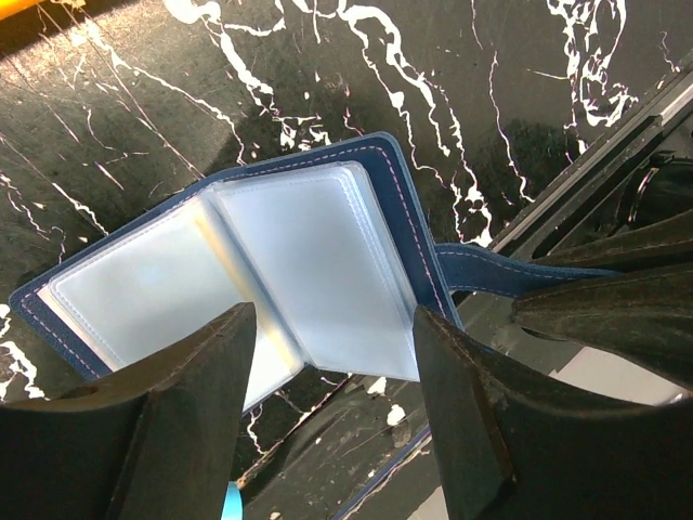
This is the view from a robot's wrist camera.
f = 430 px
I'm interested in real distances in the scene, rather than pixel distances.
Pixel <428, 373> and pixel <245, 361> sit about 56 mm from each other.
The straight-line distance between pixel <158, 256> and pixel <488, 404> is 126 mm.
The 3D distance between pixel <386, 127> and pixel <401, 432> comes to 187 mm.
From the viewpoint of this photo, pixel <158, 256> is 156 mm away.
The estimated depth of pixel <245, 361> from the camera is 133 mm.
